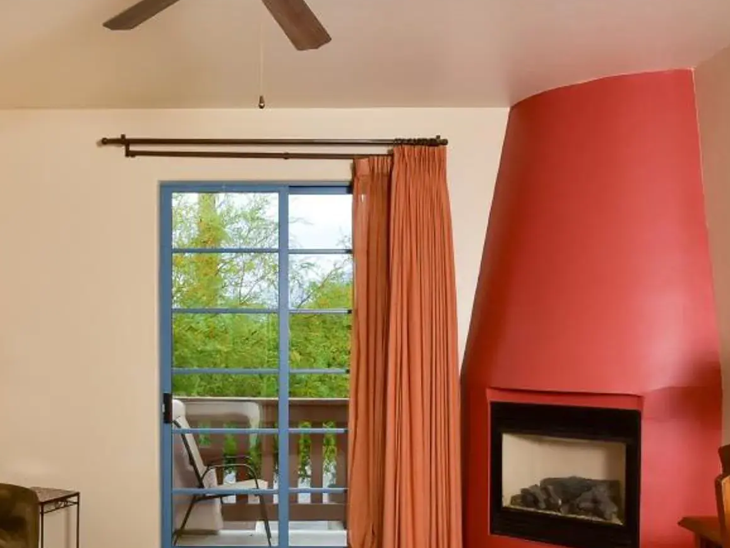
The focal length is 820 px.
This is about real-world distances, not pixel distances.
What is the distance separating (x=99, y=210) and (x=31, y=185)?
0.40 meters

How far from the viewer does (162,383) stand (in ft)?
14.5

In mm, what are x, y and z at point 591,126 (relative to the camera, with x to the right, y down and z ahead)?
(1045, -682, 4151)

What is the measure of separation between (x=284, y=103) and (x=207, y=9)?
1362 mm

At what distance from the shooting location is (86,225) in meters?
4.44

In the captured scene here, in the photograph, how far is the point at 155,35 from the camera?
3423 mm

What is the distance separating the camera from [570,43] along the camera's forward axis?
12.2ft

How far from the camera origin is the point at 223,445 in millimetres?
4510

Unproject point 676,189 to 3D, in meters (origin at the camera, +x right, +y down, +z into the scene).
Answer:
(1.39, -0.36, 3.99)

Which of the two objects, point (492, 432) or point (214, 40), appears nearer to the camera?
point (214, 40)

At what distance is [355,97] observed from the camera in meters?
4.43

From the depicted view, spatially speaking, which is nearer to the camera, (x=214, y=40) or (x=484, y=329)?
(x=214, y=40)

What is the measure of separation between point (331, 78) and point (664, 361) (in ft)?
6.70

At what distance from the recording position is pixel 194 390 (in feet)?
14.8

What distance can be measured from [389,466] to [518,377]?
0.81 m

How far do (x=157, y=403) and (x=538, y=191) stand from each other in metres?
2.30

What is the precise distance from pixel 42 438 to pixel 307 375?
152cm

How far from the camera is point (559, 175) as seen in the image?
421 cm

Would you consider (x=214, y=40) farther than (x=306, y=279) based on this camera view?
No

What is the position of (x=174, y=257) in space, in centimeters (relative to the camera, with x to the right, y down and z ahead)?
(-108, -8, 452)

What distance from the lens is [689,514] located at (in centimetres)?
388
